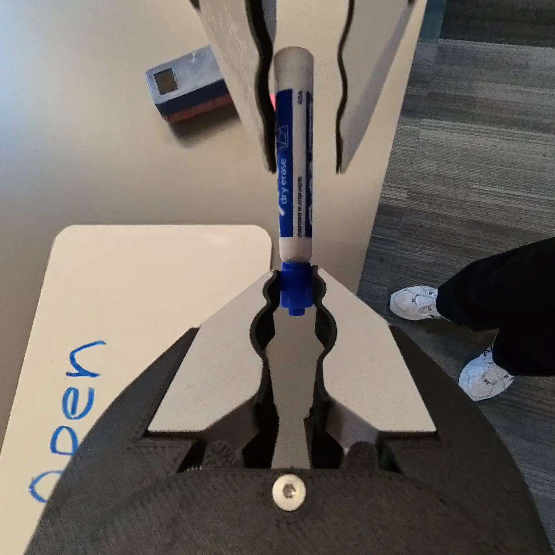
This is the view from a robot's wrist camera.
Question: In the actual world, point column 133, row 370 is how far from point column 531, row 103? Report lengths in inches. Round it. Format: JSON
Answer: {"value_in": 62}

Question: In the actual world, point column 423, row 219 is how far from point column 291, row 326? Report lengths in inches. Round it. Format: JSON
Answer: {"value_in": 38}

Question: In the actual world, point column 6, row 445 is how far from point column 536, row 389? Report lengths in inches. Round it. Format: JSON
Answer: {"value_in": 47}

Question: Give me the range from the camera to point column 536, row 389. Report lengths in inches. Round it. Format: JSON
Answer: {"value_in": 31}

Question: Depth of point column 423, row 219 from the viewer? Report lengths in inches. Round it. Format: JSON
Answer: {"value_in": 40}

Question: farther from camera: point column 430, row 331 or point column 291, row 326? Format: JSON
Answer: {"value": "point column 430, row 331"}

